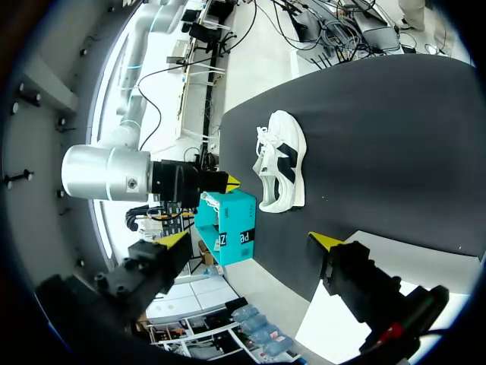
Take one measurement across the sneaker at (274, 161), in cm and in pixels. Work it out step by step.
Physical size ≈ 12.2 cm
Endpoints: (257, 161), (302, 162)
Apparent size = √((302 - 257)² + (162 - 161)²) = 45 px
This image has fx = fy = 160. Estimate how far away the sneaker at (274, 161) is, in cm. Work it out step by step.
Depth = focal length · physical size / apparent size = 160 · 12.2 / 45 = 43.4 cm
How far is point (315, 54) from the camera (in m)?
0.777
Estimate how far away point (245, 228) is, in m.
0.617
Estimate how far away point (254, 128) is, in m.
0.621
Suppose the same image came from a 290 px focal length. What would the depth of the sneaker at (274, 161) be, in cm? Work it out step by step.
Depth = focal length · physical size / apparent size = 290 · 12.2 / 45 = 78.6 cm
